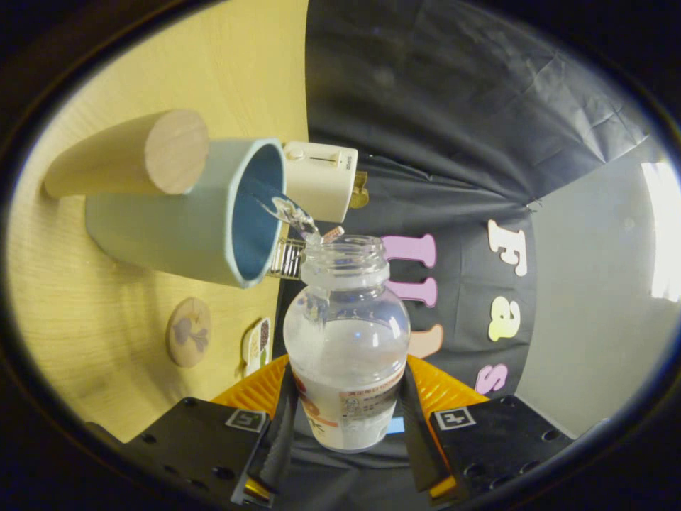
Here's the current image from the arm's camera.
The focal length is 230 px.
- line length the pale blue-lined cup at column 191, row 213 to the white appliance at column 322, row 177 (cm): 40
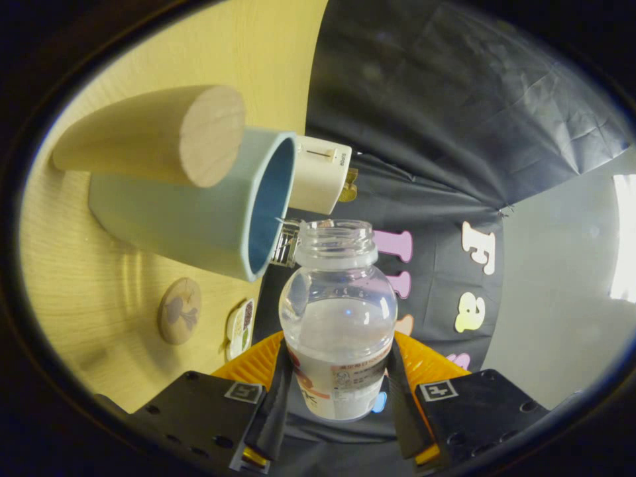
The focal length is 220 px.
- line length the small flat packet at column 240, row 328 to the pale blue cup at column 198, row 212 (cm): 37
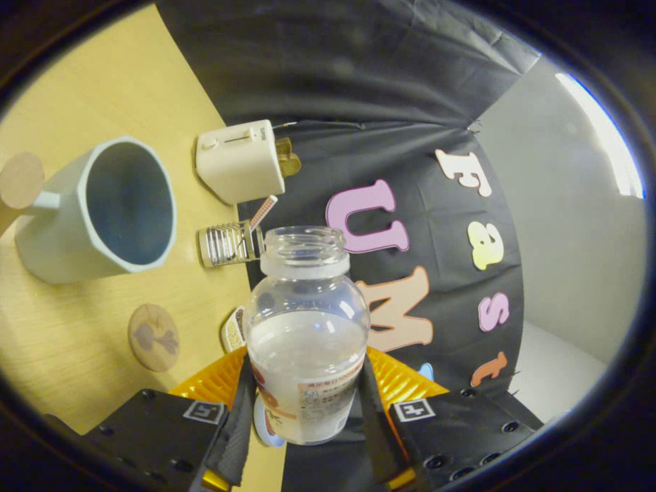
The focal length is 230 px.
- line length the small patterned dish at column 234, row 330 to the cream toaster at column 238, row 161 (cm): 35
